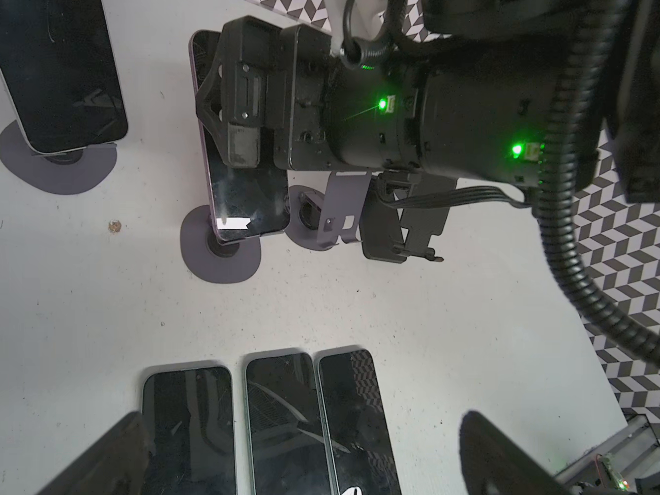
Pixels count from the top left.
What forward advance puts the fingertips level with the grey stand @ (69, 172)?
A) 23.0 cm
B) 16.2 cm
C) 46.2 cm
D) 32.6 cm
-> A)
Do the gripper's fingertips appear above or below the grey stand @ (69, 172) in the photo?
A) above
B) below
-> B)
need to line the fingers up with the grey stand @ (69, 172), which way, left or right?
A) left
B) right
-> A)
